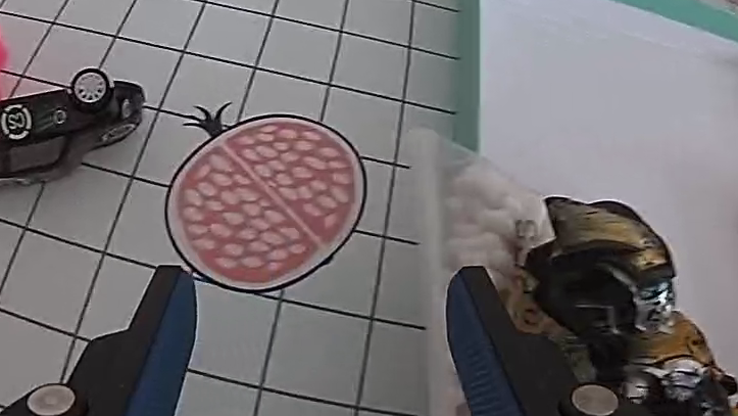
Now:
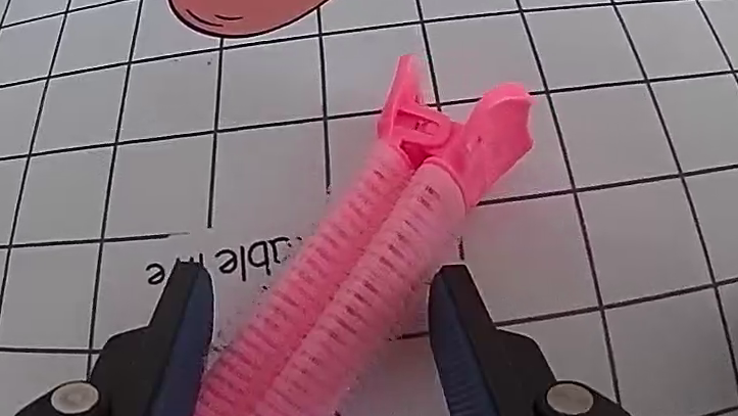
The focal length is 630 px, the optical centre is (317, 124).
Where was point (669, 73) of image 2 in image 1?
[135, 37]
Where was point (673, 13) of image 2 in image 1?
[177, 6]
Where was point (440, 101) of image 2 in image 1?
out of view
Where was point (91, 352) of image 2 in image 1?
out of view
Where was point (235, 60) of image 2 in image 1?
out of view
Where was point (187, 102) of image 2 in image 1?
out of view
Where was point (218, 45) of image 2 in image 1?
out of view
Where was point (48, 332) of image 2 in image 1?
out of view
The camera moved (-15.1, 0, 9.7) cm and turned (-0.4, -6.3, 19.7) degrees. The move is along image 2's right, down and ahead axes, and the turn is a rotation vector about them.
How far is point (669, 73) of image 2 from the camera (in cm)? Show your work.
Same point in image 1: (135, 37)
Lens distortion: too large to triangulate
Depth by eye: about 15.3 cm
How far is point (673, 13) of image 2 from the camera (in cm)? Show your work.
Same point in image 1: (177, 6)
Lens distortion: too large to triangulate
Depth by eye: about 16.4 cm
